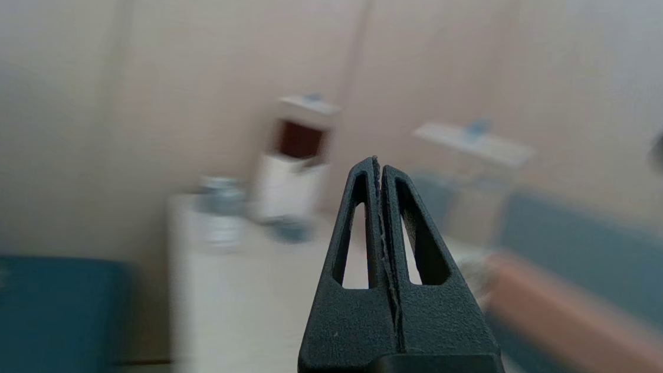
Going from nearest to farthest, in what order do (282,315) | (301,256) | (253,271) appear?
1. (282,315)
2. (253,271)
3. (301,256)

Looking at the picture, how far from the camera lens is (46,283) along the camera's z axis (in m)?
1.243

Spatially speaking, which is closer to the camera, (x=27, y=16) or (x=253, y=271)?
(x=253, y=271)

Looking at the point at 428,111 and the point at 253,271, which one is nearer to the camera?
the point at 253,271

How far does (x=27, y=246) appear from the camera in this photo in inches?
54.99

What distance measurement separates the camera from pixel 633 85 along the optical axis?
1.289m

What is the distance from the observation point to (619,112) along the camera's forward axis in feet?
4.295

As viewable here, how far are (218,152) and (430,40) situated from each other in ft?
3.427

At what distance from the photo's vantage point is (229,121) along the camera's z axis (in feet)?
5.045

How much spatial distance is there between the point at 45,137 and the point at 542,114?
1831 mm

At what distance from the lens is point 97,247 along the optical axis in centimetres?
148.9

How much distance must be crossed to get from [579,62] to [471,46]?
1.365ft

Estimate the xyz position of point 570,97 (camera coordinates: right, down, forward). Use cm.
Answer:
(92.2, -34.5, 143.0)

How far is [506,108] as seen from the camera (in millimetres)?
1548

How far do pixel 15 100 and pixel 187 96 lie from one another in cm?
53.4

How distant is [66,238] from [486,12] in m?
1.963

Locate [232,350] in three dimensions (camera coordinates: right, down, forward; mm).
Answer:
(-168, 281, 651)

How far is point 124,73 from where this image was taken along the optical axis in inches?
53.72

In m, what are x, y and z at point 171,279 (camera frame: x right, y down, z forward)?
(-0.664, 0.387, 1.594)

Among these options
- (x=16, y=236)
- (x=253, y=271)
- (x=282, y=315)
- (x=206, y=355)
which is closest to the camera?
(x=206, y=355)

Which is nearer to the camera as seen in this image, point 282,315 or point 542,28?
point 282,315

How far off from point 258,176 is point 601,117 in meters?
1.342

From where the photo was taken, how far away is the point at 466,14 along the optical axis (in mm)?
1690
